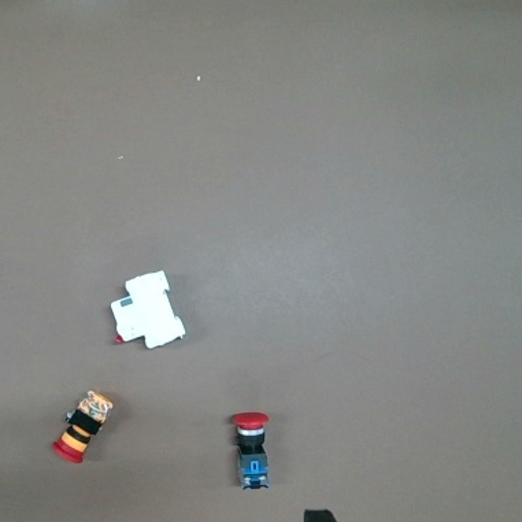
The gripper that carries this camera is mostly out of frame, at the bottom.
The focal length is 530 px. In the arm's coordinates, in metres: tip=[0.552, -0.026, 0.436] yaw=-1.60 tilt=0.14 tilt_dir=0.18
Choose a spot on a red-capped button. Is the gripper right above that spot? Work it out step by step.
Red-capped button: at (248, 421)
Spot straight below the gripper: (181, 388)
Offset right in the image ~ 0.073 m
Offset up in the image ~ -0.034 m
Image right, in the arm's axes = (cos(yaw), sin(yaw)) = (cos(-1.60), sin(-1.60)) = (-0.029, -1.000)
Image up, in the arm's axes = (-sin(yaw), cos(yaw)) = (1.000, -0.029)
Move = offset right * image right + offset up * image up = 0.073 * (-0.029, -1.000) + (-0.034) * (1.000, -0.029) = (-0.036, -0.072) m
Goal = tip + move = (0.552, -0.026) + (-0.036, -0.072) = (0.516, -0.098) m
Length of the move = sqrt((-0.036)**2 + (-0.072)**2) = 0.080 m
Lined up (within 0.02 m)? 0.080 >= 0.02, so no
